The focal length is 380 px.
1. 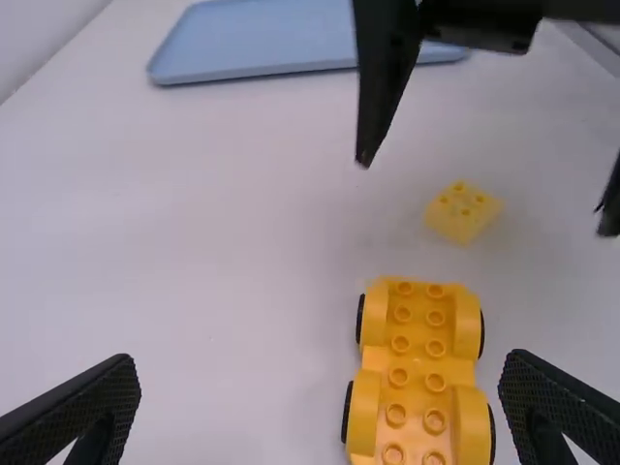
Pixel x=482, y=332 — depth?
17.9cm
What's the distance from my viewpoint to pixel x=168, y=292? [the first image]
24.1cm
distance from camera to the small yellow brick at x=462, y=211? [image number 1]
23.9cm
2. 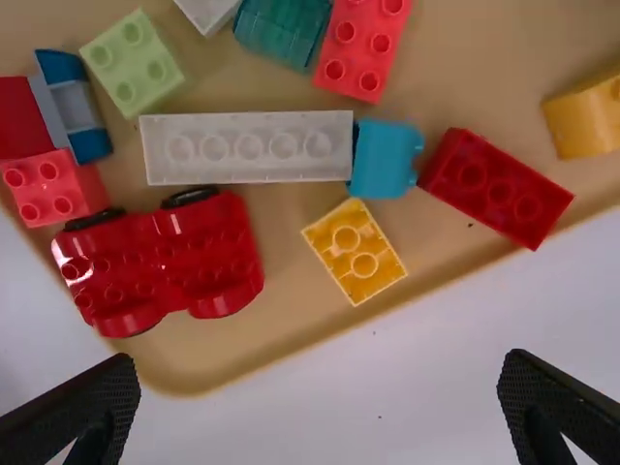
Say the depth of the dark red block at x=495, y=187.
17.7cm
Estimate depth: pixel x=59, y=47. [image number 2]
17.7cm
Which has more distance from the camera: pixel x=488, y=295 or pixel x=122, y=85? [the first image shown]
Pixel x=122, y=85
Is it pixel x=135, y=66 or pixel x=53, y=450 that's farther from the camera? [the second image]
Pixel x=135, y=66
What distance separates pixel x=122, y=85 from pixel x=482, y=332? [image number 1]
47.1cm
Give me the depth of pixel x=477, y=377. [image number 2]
23.6cm
